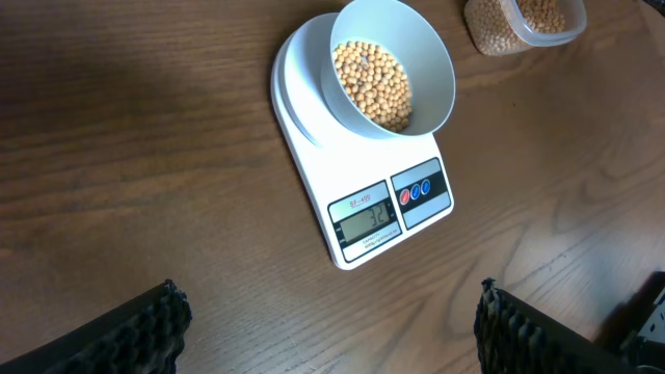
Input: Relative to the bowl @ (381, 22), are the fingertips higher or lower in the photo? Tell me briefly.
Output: In the photo, the fingertips appear lower than the bowl @ (381, 22).
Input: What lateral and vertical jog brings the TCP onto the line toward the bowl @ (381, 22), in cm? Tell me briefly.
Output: That's 4.1 cm right and 7.2 cm up.
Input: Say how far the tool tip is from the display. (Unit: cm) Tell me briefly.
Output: Around 21.9 cm, I'd say.
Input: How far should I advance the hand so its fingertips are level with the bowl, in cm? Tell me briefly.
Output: I'd say 26.0 cm.
